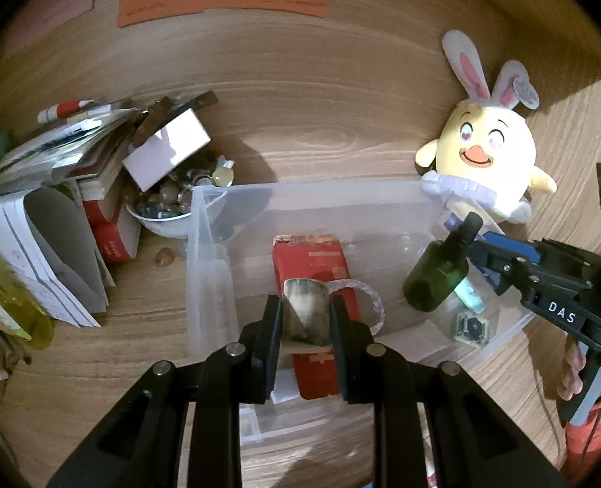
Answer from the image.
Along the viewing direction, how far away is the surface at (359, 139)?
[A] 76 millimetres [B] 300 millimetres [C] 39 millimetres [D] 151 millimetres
B
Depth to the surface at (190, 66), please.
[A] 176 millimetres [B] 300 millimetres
A
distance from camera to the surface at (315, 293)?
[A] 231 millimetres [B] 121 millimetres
B
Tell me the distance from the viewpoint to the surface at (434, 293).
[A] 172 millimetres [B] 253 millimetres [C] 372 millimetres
A
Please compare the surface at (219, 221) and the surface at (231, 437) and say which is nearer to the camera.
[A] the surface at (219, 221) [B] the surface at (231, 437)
B
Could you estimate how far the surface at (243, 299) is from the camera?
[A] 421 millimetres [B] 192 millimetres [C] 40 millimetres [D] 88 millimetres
B
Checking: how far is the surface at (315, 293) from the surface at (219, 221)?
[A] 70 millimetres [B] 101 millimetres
B
